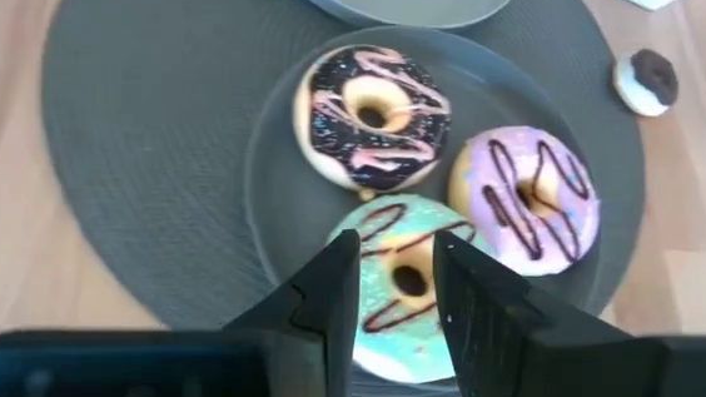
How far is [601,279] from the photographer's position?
239 millimetres

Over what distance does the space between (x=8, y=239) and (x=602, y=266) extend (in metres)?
0.31

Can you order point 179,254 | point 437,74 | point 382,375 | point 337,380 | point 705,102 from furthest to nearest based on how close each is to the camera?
point 705,102 > point 437,74 > point 179,254 > point 382,375 > point 337,380

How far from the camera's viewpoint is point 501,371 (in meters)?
0.07

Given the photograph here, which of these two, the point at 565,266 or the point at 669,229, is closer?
the point at 565,266

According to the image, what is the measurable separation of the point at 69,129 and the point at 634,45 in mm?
396

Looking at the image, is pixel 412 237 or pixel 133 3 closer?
pixel 412 237

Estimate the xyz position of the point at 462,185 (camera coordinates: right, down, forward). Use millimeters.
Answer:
(56, -6, 205)

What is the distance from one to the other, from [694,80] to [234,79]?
359 millimetres

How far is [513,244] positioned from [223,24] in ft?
0.66

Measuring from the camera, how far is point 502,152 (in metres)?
0.21

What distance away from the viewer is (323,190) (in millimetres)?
210

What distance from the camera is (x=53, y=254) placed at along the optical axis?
182 mm

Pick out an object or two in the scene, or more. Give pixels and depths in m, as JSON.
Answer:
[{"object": "green donut", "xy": [402, 292], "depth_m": 0.171}]

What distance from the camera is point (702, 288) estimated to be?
0.844 ft

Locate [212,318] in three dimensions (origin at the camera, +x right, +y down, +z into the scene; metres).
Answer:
(-0.064, 0.054, 0.186)

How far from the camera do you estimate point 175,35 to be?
0.23 meters

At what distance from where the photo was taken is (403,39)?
23.7 centimetres
